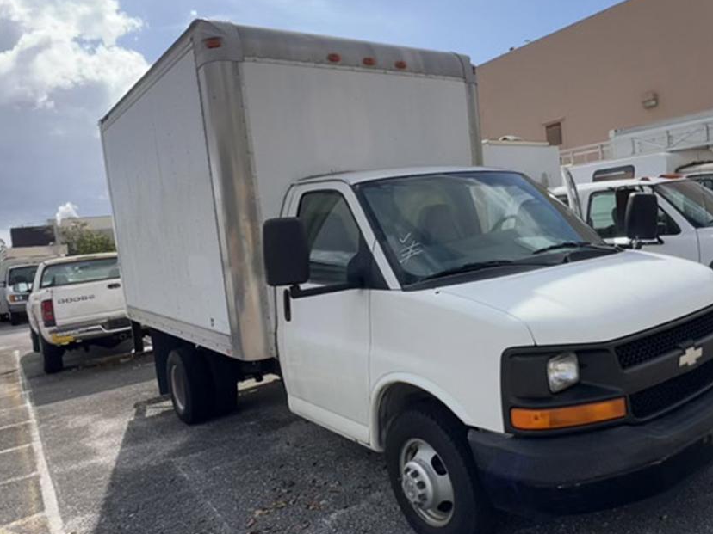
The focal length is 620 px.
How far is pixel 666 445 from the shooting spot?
103 inches

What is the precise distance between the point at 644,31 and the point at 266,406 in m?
23.0

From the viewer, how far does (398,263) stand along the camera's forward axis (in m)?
3.34

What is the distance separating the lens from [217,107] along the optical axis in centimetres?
411

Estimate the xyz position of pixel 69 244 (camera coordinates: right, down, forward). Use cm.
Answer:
(-2402, -188, 5288)

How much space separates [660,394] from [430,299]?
1154mm

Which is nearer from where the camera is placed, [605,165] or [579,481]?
[579,481]

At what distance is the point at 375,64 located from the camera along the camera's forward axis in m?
4.76

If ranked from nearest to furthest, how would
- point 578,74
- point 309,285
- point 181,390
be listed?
point 309,285 < point 181,390 < point 578,74

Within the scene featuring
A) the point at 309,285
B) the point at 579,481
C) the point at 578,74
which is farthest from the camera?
the point at 578,74

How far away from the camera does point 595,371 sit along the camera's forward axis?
263cm

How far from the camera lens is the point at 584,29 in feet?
83.9

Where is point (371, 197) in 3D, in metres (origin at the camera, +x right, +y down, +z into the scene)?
(0.09, -0.42, 3.69)

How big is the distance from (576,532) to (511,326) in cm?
142

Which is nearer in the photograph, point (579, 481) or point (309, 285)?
point (579, 481)

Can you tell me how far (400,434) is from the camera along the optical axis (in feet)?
10.7

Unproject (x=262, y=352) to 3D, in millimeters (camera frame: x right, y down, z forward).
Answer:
(-650, 590, 4313)

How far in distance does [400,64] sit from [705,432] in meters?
3.42

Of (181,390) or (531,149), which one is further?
(531,149)

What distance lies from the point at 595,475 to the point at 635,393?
414mm

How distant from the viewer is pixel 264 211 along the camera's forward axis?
4.25 meters

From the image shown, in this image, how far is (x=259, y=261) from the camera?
4.25 metres

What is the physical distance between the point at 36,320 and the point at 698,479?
9848 millimetres
